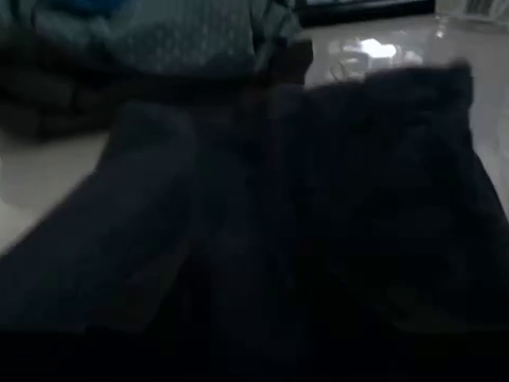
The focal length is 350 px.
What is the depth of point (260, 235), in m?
0.12
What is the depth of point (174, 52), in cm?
22.9
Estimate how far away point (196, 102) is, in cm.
25.2
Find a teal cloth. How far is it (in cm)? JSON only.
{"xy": [205, 38], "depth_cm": 22.6}
